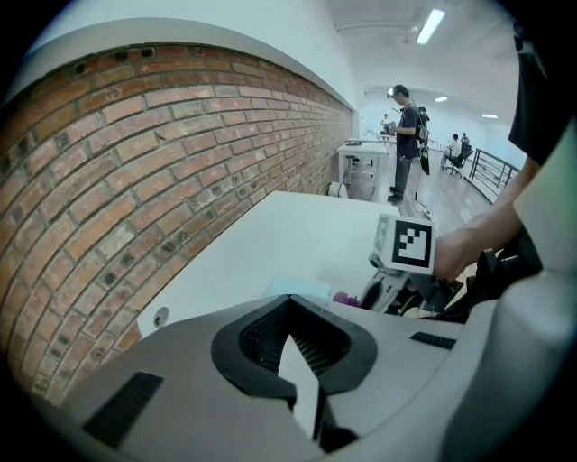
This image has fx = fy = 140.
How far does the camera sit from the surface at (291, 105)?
28.1 in
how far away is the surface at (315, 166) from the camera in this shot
48.3 in
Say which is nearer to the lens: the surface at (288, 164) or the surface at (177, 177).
the surface at (177, 177)
